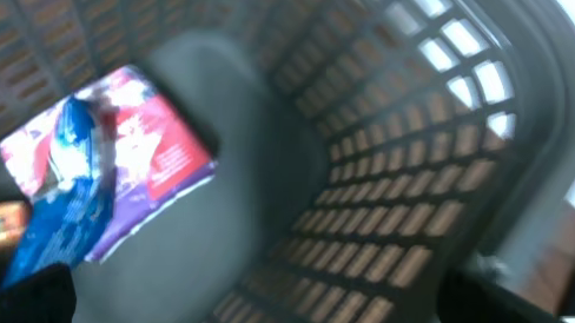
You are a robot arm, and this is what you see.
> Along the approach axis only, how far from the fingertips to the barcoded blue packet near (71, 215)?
15.4 centimetres.
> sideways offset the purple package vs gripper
Left by 7.5 centimetres.
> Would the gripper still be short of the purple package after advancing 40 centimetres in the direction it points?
No.
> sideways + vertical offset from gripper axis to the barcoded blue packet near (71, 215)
Left by 13.1 centimetres and down by 9.0 centimetres.
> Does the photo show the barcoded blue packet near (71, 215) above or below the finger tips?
Above.
